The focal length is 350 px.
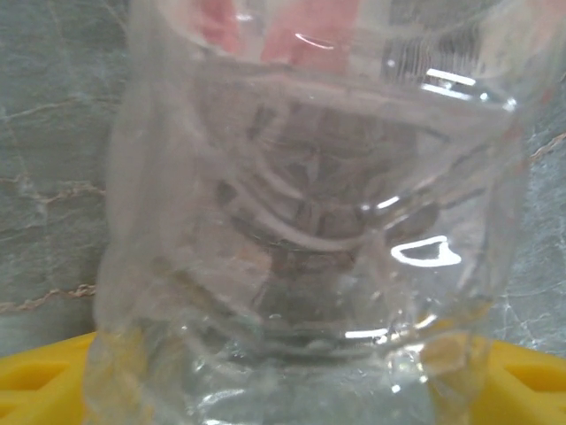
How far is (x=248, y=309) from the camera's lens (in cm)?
9.1

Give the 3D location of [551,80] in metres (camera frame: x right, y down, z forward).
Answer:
(0.081, -0.040, 0.103)

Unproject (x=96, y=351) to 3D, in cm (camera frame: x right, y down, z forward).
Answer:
(-3.9, 3.0, 7.4)

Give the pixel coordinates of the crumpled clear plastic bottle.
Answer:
[309, 221]

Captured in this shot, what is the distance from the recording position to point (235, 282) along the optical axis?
9.3 cm

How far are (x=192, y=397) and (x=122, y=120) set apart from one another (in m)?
0.07

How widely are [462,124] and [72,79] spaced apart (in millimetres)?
106

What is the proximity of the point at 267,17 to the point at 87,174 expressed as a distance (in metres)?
0.06

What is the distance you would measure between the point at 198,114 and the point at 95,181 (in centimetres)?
3.2

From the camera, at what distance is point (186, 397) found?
0.07 meters

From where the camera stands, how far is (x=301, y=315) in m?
0.09

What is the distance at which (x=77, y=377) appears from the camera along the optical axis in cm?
6.4

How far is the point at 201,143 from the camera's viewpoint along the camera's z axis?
0.300ft

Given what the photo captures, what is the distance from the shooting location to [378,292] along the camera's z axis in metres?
0.10

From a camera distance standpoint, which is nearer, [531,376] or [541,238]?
[531,376]

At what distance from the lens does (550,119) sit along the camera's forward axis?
105 mm

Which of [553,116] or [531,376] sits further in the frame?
[553,116]
